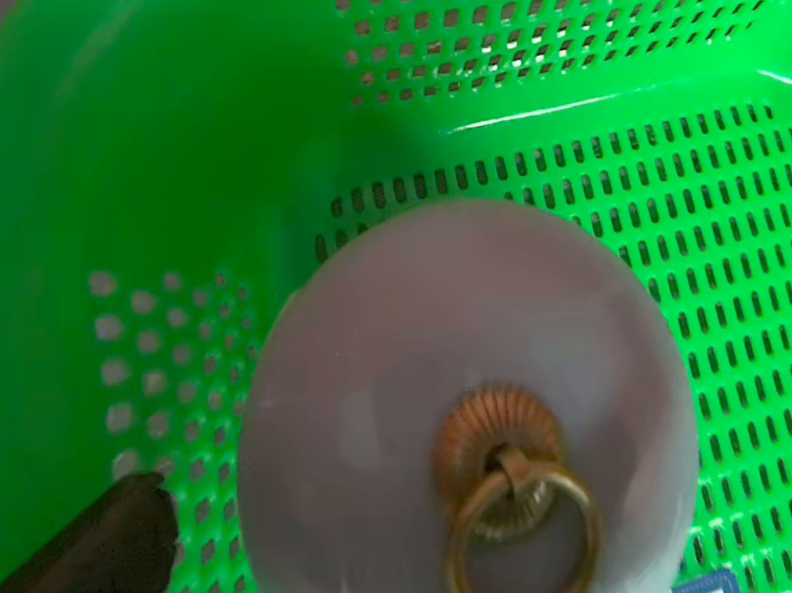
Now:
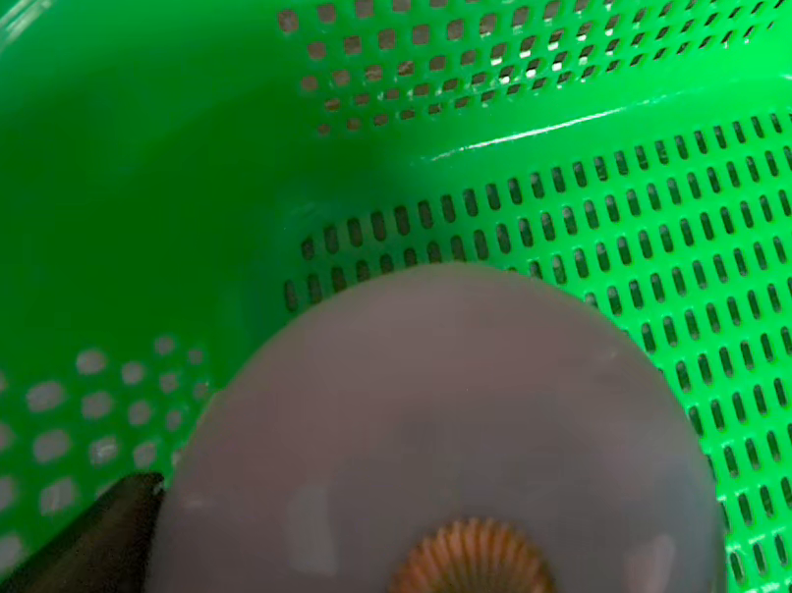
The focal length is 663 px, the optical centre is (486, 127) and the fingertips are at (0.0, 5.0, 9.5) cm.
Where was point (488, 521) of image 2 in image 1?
[514, 386]
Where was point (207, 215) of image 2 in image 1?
[258, 169]
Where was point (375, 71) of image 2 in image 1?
[408, 49]
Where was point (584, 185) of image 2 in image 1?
[581, 161]
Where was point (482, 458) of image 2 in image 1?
[508, 342]
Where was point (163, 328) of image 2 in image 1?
[223, 261]
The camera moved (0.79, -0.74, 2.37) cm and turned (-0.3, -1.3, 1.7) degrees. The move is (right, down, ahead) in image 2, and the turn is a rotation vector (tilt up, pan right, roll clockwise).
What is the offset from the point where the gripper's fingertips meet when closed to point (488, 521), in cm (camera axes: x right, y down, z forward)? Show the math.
Match in image 1: (514, 386)
Lens distortion: small
Corrected for the turn = (514, 386) rotated by (0.3, 1.3, -1.7) degrees = (537, 381)
Disparity in y = 381 - 521 = -140 px
Pixels from centre = 381 - 127 = 254 px
Depth = (focal length * move down - pixels from centre * move ahead) / disparity = (663 * (-0.74) - 254 * 2.37) / (-140) = (-490.62 - 601.98) / (-140) = -1092.6 / (-140) = 7.8 cm
Right of the camera ≈ 0.0 cm
Down from the camera ≈ 4.3 cm
From the fingertips = (right, down, depth) - fingertips = (0.0, 4.3, 7.8) - (0.0, 5.0, 9.5) = (0.0, -0.7, -1.7) cm
Would closing now pinch that exact spot? maybe
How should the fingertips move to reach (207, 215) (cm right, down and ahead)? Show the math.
Match in image 1: (258, 169)
Lens distortion: small
Corrected for the turn = (258, 169) rotated by (0.3, 1.3, -1.7) degrees = (276, 172)
Disparity in x = 276 - 207 = 69 px
Pixels from centre = 276 - 486 = -210 px
Depth = (focal length * move right - pixels from centre * move ahead) / disparity = (663 * 0.79 - (-210) * 2.37) / 69 = (523.77 - (-497.7)) / 69 = 1021.47 / 69 = 14.8 cm
Right of the camera ≈ -6.2 cm
Down from the camera ≈ 1.8 cm
From the fingertips = (right, down, depth) - fingertips = (-6.2, 1.8, 14.8) - (0.0, 5.0, 9.5) = (-6.2, -3.2, 5.3) cm
Would closing now pinch that exact spot? no
